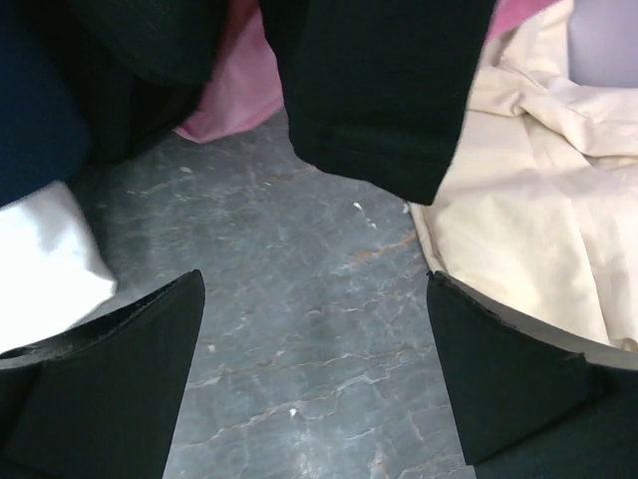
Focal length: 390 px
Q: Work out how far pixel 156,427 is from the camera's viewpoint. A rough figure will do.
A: 11 cm
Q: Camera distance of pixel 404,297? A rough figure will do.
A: 34 cm
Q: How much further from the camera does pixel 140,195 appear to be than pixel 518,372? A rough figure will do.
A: 26 cm
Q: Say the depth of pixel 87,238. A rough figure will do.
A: 26 cm
